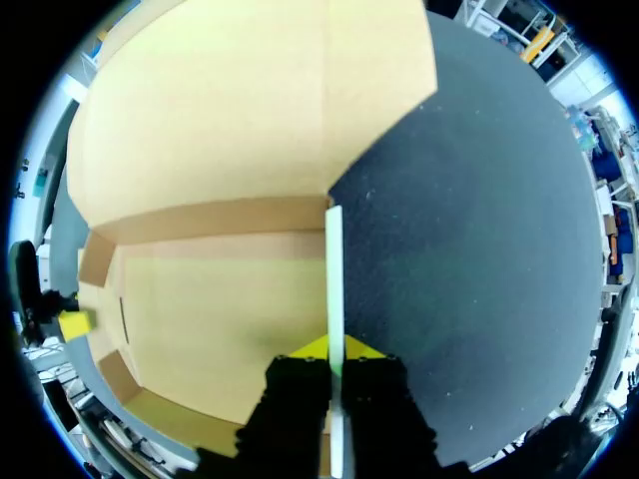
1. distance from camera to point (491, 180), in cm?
11.6 centimetres
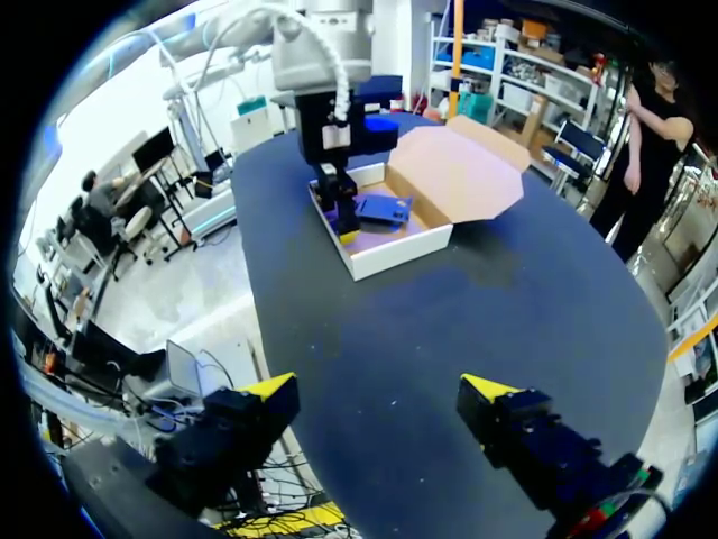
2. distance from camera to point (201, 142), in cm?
123.7 centimetres
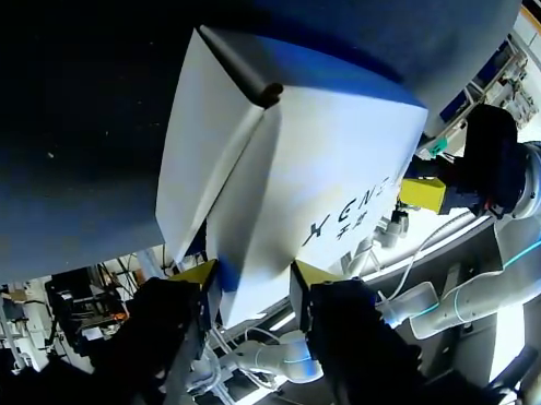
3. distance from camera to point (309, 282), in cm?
9.7 centimetres
